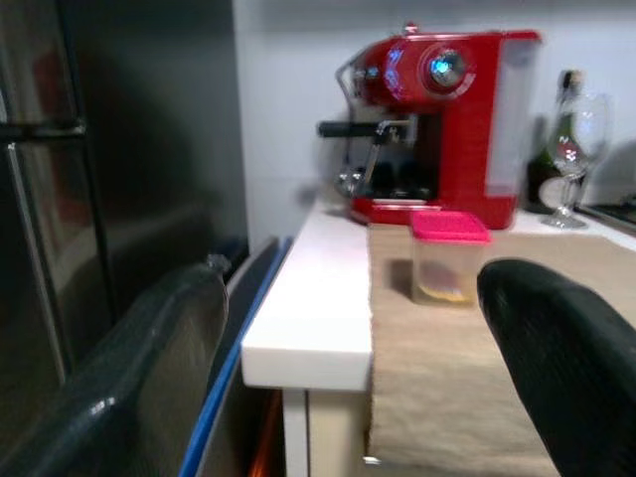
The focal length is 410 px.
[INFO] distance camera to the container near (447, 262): 333 mm
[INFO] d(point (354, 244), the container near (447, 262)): 204 mm
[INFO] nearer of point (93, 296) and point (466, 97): point (93, 296)
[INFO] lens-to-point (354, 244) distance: 528 mm
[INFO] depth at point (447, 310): 339 mm
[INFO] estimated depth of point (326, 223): 639 mm
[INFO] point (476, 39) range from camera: 518 mm
